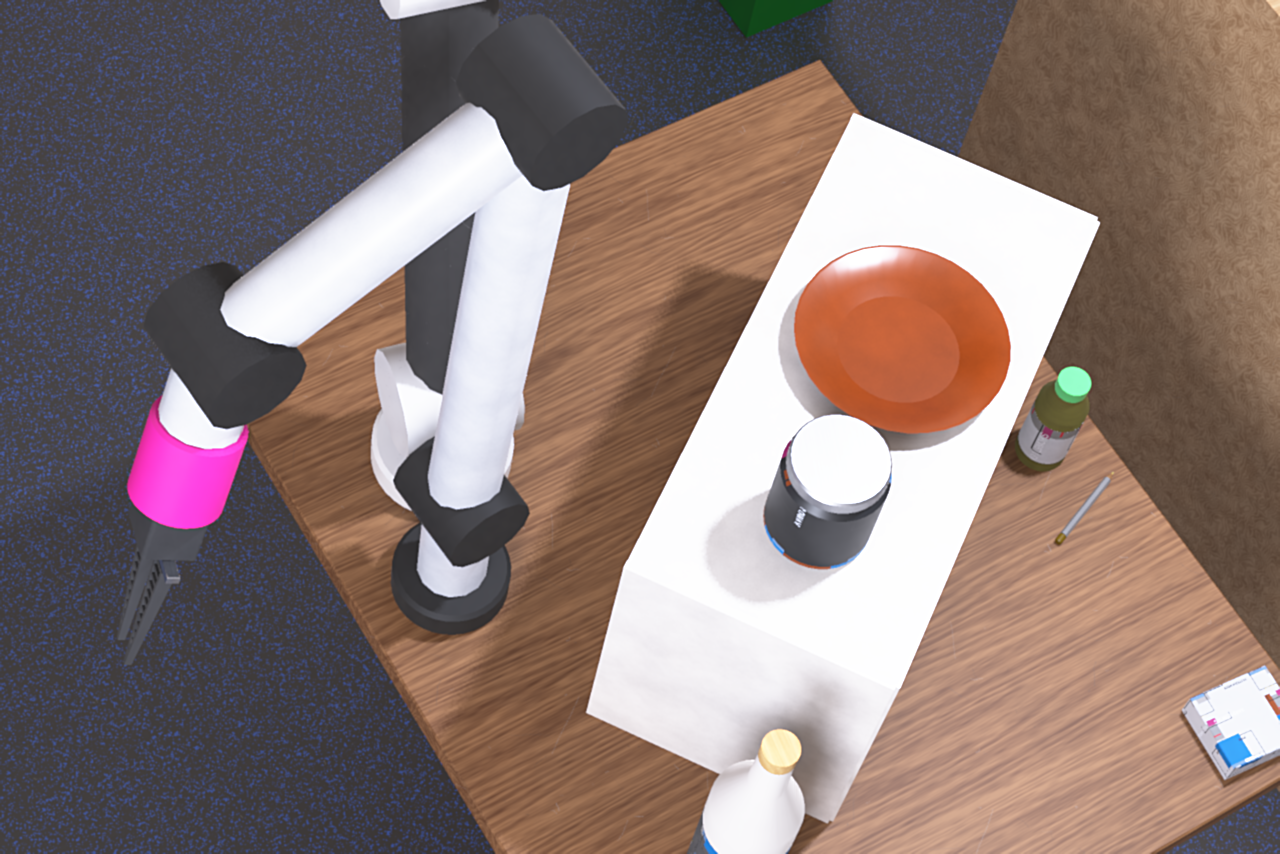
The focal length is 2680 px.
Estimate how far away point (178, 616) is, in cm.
303.7
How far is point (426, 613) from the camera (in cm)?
232.5
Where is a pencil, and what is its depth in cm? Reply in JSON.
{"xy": [1083, 509], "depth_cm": 248.8}
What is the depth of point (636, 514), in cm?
243.6
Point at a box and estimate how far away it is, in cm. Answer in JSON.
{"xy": [1238, 721], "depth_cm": 237.6}
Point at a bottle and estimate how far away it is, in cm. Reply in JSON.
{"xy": [754, 803], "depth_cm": 206.2}
